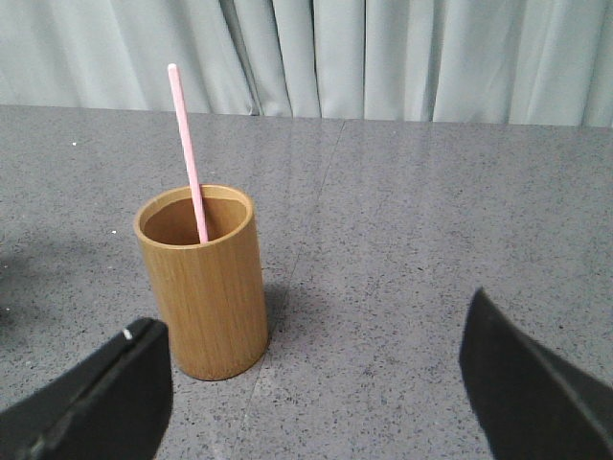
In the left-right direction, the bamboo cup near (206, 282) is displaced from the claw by 69 mm to the left.
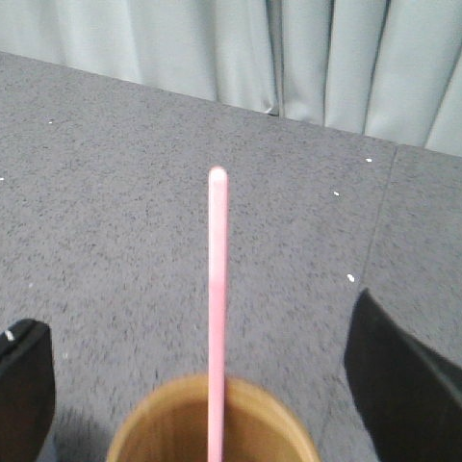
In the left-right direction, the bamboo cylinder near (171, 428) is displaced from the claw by 11 mm to the left.
